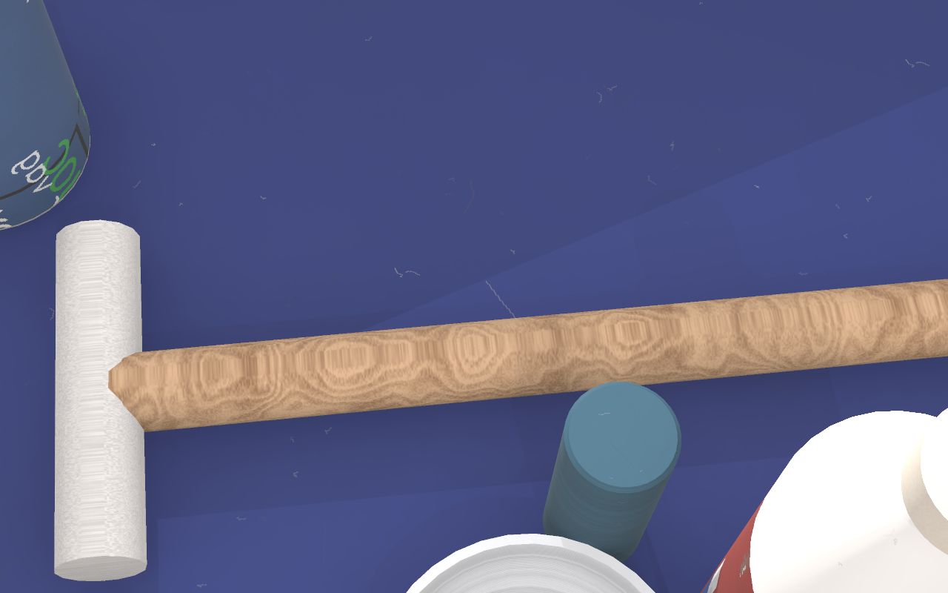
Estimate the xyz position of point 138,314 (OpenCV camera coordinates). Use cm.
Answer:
(-10.7, 0.6, 47.8)

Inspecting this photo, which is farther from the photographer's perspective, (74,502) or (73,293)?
(73,293)

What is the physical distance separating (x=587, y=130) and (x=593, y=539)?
162mm

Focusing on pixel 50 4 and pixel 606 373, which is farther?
pixel 50 4

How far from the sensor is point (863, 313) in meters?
0.475

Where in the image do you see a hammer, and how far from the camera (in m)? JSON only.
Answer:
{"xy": [395, 370], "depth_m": 0.463}

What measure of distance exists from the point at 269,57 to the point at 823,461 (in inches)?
11.11

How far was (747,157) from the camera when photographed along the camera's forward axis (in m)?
0.527

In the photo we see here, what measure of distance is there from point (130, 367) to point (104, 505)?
44mm

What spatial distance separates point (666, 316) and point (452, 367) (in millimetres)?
69

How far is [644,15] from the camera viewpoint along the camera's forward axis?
1.811 ft

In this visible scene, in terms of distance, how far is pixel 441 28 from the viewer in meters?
0.547

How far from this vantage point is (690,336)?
47.0cm

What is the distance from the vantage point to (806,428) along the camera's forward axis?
0.485 m

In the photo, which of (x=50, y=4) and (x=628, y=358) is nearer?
(x=628, y=358)

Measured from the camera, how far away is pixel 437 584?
0.435 m

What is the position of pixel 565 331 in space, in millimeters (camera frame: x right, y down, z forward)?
(29, 11, 469)

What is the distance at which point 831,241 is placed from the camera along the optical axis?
51.4 cm
